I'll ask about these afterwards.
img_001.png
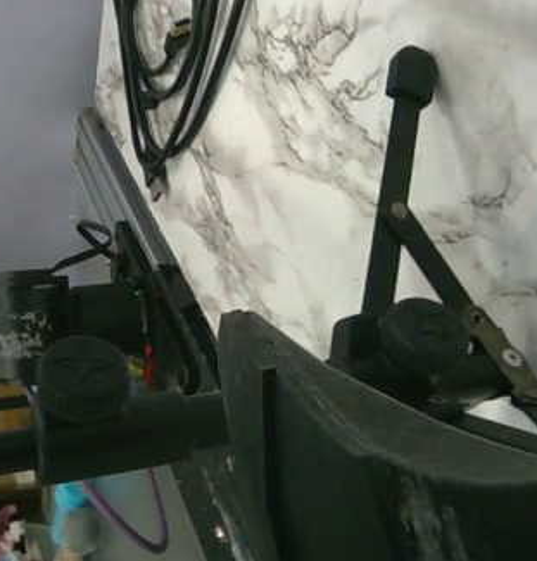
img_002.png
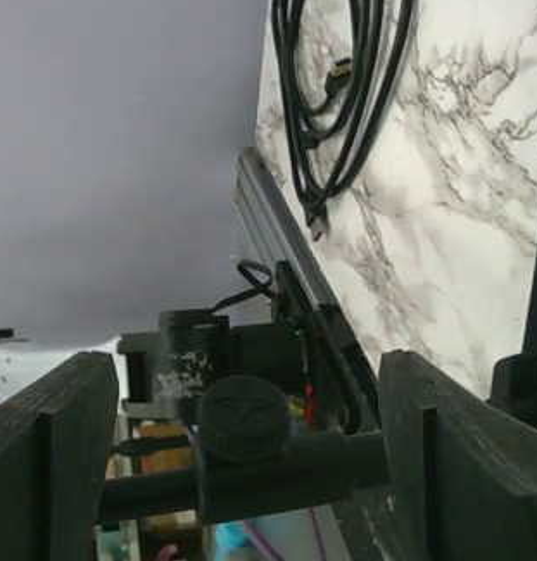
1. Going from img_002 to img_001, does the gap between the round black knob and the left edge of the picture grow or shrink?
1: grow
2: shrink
2: shrink
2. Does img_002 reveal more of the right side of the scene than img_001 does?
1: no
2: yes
1: no
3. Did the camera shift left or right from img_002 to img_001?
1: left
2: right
2: right
